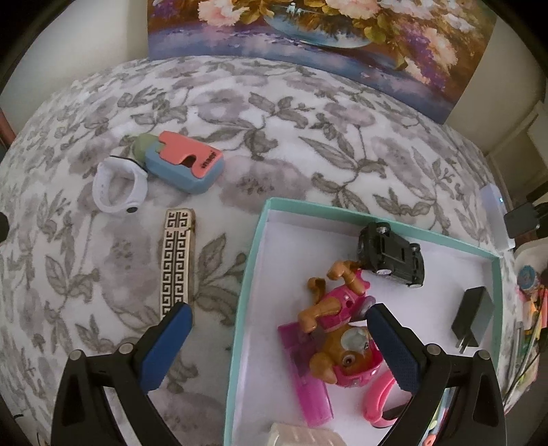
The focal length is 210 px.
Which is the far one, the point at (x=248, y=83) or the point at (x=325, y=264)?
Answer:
Farther: the point at (x=248, y=83)
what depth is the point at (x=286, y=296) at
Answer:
I'd estimate 13.8 cm.
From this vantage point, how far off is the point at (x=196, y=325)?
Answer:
About 12.6 cm.
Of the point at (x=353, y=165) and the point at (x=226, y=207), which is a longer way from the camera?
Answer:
The more distant is the point at (x=353, y=165).
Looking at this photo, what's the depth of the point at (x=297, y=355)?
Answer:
11.8 cm from the camera.
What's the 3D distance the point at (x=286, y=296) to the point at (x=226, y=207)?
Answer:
Estimated: 7.9 cm.
